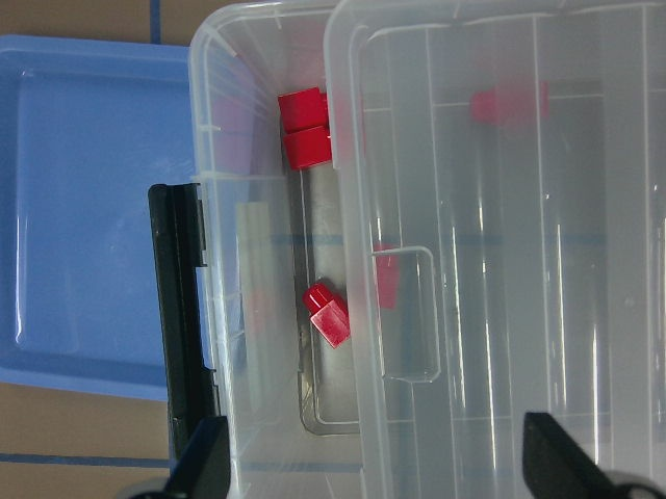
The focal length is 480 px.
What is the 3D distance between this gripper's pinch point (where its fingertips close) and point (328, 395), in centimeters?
33.4

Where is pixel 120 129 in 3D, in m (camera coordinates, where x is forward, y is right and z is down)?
(0.466, -0.208, -0.118)

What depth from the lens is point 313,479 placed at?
0.49 m

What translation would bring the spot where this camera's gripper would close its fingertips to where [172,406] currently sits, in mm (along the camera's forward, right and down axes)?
(145, -116, 41)

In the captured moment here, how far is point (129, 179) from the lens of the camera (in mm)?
471

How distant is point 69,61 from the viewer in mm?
449

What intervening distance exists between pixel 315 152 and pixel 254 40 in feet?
0.41

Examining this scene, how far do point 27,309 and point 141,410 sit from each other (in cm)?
15.5

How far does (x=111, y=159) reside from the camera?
1.544 feet

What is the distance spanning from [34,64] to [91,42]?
0.07 meters

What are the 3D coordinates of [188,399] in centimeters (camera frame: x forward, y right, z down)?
(31.1, -9.5, 9.6)

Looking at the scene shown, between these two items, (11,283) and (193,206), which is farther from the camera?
(11,283)

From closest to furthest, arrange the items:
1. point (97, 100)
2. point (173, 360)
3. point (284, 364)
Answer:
point (173, 360)
point (284, 364)
point (97, 100)

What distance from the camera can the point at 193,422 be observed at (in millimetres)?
313

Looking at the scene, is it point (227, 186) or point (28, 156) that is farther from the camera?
point (28, 156)

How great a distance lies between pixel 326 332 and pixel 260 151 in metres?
0.17

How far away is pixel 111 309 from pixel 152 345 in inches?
2.16

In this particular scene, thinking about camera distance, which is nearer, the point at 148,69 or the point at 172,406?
the point at 172,406

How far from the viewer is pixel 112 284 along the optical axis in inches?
19.04

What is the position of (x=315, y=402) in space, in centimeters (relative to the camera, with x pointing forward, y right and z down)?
(48.4, -2.0, 15.2)

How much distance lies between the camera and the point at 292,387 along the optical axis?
463 mm

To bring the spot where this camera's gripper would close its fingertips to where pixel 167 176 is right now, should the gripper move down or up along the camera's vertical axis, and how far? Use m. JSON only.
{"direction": "up", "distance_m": 0.131}

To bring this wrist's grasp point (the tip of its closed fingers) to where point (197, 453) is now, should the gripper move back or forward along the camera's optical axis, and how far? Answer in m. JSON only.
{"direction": "back", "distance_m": 0.038}

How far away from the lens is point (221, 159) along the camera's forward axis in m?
0.31

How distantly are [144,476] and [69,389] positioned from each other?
122 mm

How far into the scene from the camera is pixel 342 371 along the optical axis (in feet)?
1.57

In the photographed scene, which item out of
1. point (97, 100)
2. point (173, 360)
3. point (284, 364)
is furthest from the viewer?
point (97, 100)
